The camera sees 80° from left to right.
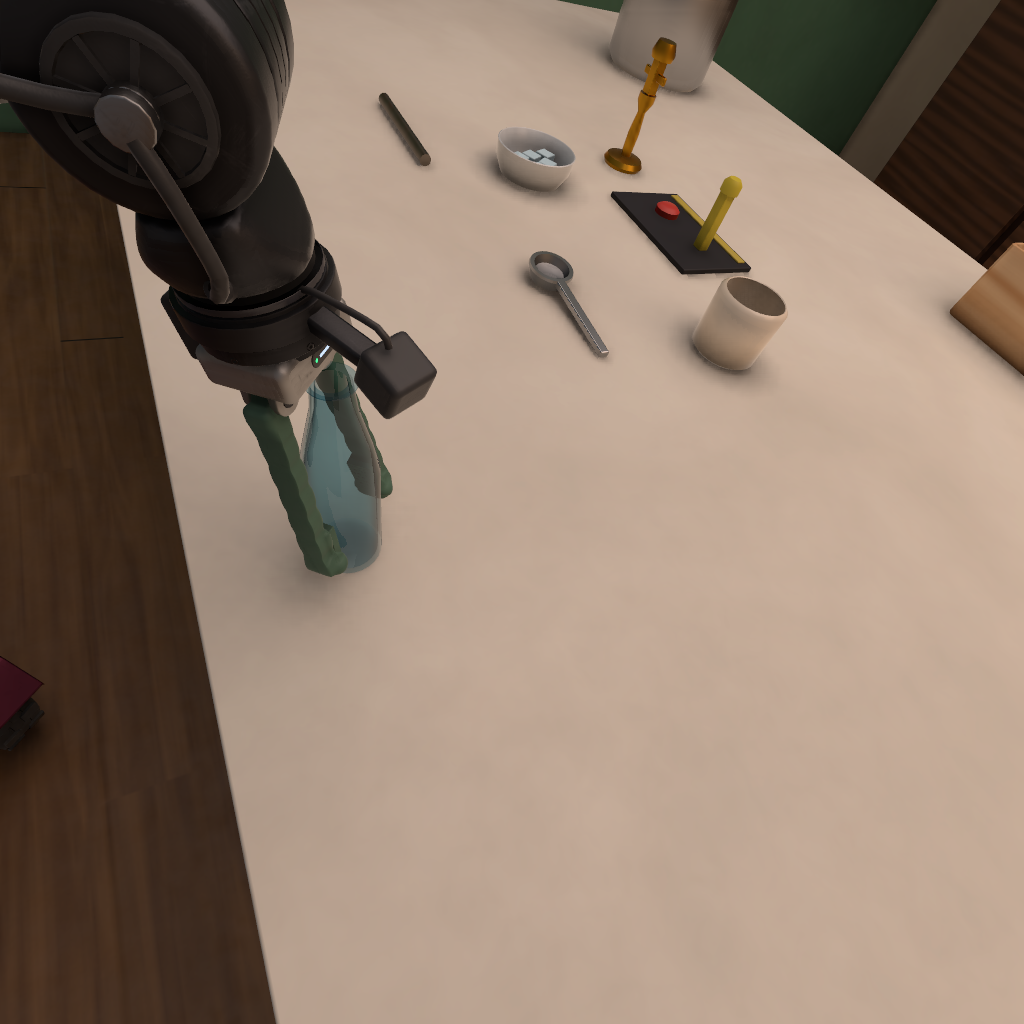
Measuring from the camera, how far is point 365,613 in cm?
41.3

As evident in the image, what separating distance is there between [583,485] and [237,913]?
2.811 feet

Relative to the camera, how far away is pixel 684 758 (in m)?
0.409

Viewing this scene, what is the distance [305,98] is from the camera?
854mm

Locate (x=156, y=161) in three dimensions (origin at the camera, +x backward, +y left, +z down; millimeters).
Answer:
(-175, 103, -101)

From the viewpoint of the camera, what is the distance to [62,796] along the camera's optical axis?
0.929m

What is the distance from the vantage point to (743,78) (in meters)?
2.827

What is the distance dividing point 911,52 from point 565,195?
347.4 cm

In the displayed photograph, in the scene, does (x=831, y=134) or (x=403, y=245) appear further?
(x=831, y=134)

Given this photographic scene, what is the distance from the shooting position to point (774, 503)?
588 millimetres

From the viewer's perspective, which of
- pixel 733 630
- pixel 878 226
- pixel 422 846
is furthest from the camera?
pixel 878 226

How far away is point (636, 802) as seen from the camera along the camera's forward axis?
383mm

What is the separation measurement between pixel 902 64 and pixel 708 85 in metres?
2.636

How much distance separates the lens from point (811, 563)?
0.551 metres

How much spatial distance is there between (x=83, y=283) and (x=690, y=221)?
155.3cm

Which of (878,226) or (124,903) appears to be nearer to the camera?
(124,903)

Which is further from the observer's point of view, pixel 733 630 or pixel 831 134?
pixel 831 134

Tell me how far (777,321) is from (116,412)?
1.383 metres

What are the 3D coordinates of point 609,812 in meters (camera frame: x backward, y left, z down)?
(-0.375, -0.060, 0.186)

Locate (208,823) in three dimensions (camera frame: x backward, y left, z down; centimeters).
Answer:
(-95.6, 47.8, 49.1)

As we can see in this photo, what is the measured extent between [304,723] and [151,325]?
378mm

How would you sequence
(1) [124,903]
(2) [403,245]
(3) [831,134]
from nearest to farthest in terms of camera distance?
1. (2) [403,245]
2. (1) [124,903]
3. (3) [831,134]

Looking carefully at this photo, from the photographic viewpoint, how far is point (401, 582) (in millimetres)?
434
